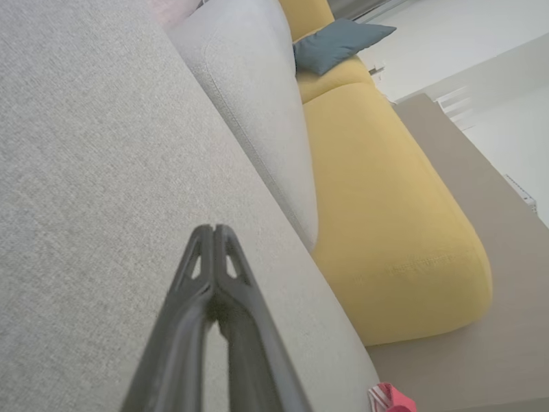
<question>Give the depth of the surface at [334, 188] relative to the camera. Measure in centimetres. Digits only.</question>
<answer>109</answer>
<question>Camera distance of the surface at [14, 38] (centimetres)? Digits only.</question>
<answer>16</answer>
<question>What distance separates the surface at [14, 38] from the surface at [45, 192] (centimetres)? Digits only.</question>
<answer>10</answer>
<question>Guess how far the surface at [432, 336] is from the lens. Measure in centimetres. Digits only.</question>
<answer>98</answer>
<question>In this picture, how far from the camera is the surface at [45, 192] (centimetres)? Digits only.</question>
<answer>15</answer>
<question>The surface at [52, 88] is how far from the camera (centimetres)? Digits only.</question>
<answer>18</answer>
